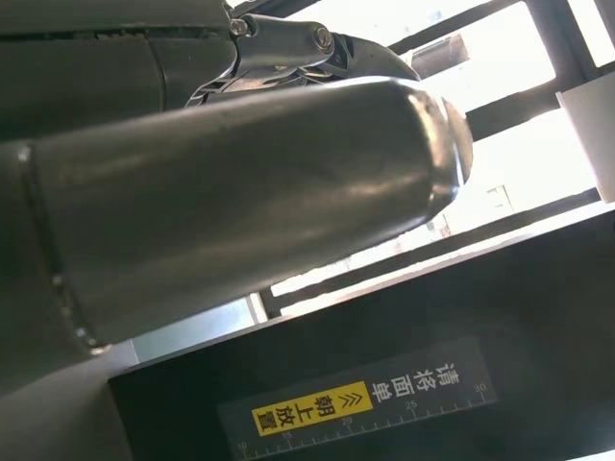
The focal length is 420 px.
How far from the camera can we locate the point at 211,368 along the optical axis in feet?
1.10

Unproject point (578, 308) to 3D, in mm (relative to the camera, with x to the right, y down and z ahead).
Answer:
(176, 51, 270)

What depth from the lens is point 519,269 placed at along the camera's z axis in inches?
10.97

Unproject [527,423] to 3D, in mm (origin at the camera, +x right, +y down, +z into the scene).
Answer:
(147, 129, 277)

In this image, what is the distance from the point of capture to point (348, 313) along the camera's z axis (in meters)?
0.31

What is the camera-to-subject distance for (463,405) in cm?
28.7

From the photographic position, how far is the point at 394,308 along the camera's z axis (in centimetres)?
29.9

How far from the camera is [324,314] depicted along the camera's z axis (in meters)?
0.31

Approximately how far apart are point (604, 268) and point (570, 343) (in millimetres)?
53

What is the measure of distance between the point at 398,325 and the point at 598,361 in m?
0.13

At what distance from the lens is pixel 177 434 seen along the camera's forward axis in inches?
13.48

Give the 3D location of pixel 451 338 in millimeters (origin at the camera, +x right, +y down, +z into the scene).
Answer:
(100, 75, 289)

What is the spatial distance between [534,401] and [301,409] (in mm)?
163

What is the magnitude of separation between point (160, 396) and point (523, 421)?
27.9 cm

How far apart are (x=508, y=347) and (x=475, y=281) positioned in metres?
0.05

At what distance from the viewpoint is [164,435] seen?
0.34 meters

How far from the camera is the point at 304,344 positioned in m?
0.32

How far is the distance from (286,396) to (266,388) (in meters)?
0.02
